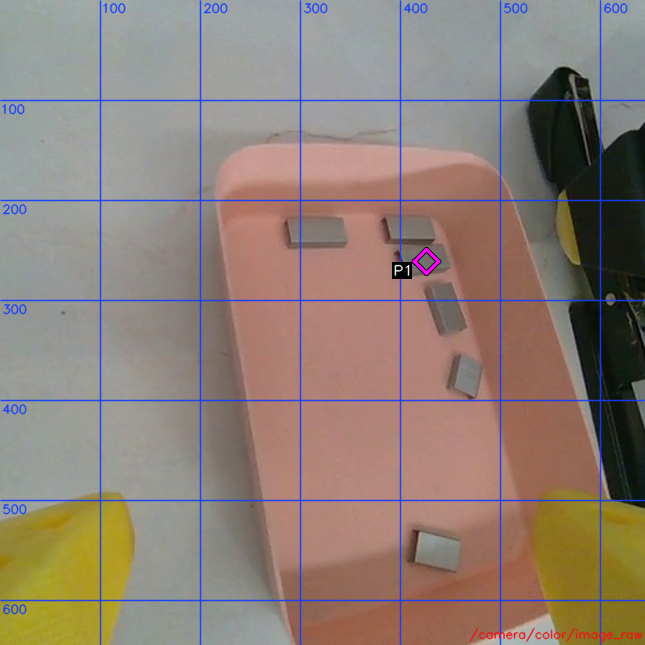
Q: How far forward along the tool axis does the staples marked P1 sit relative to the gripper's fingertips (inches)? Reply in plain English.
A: Roughly 6.6 inches.
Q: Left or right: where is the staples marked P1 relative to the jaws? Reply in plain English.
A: For the staples marked P1, it's right.
